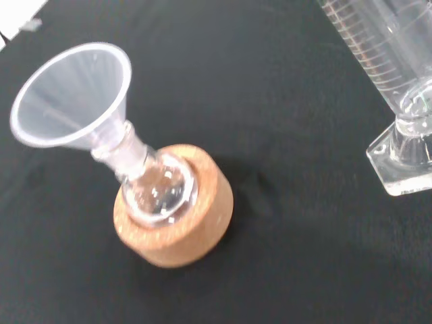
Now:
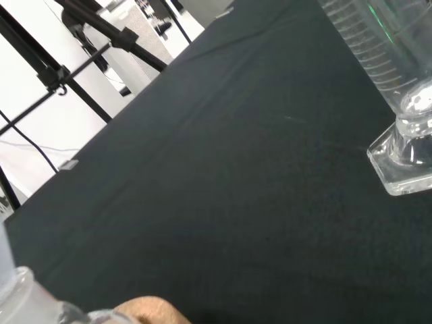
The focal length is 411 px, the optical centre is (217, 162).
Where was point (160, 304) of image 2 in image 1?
[195, 149]
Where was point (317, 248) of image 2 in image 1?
[297, 118]
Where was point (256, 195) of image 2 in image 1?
[246, 77]
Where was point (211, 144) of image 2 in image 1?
[196, 25]
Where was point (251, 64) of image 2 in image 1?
out of view
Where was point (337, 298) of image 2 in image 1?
[312, 150]
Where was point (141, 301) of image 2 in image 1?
[178, 149]
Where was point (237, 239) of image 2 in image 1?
[233, 110]
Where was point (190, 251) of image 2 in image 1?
[194, 117]
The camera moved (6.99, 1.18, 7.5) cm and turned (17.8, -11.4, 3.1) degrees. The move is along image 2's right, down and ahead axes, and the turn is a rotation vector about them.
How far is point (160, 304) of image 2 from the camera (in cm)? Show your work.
Same point in image 1: (195, 149)
Lens distortion: small
With the camera's turn undone = (195, 149) rotated by (-17.8, 11.4, -3.1) degrees = (282, 280)
Shift in x = 282 - 160 = 122 px
Pixels from centre = 282 - 217 = 65 px
Depth = (focal length × move right - pixels from centre × move ahead) / shift = (411 × 6.99 - 65 × 7.5) / 122 = (2872.89 - 487.5) / 122 = 2385.39 / 122 = 19.6 cm
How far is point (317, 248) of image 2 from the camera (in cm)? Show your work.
Same point in image 1: (297, 118)
Lens distortion: small
With the camera's turn undone = (297, 118) rotated by (-17.8, 11.4, -3.1) degrees = (390, 242)
Shift in x = 390 - 317 = 73 px
Pixels from centre = 390 - 217 = 173 px
Depth = (focal length × move right - pixels from centre × move ahead) / shift = (411 × 6.99 - 173 × 7.5) / 73 = (2872.89 - 1297.5) / 73 = 1575.39 / 73 = 21.6 cm
